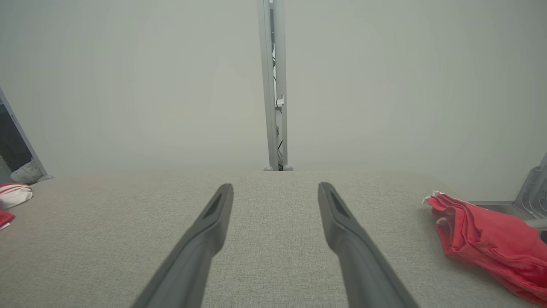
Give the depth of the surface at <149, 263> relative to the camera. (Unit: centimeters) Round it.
27 cm
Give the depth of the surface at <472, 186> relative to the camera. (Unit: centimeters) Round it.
79 cm
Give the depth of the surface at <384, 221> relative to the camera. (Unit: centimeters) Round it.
32 cm
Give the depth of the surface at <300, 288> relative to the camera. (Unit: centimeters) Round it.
23 cm
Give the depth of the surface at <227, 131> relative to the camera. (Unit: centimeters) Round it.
75 cm
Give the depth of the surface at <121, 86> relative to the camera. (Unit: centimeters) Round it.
69 cm
